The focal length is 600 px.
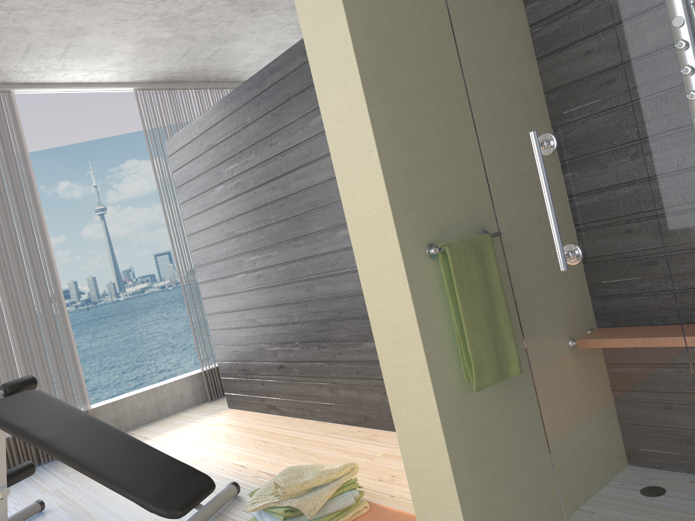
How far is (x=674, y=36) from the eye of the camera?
1.06 meters

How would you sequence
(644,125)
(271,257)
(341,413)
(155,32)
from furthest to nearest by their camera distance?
(155,32) → (271,257) → (341,413) → (644,125)

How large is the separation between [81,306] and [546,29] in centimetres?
3440

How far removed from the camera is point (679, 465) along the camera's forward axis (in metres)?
1.20

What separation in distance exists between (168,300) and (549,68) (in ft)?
109

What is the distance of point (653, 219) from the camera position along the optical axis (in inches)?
45.0

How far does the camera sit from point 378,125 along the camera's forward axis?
1652 mm

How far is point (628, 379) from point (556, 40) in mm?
710

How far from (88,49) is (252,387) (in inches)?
104

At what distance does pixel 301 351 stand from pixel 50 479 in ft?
6.02

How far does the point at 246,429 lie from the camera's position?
3965 millimetres

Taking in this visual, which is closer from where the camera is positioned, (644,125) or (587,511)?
(644,125)

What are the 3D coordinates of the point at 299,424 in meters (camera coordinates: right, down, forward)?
(-0.30, 1.03, 3.80)

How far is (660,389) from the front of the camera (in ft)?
3.92

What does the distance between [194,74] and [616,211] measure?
463 centimetres

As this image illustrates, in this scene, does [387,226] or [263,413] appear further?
[263,413]

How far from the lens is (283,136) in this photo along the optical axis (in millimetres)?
3464

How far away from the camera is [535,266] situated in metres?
1.36

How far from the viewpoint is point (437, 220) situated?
1.75 metres

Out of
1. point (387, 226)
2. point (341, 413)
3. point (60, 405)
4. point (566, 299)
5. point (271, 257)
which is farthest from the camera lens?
point (271, 257)

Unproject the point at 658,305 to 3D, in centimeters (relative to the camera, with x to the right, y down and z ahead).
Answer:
(60, 9, 117)

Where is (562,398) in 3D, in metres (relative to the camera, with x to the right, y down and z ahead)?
(0.49, 0.31, 1.37)

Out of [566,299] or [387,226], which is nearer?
[566,299]
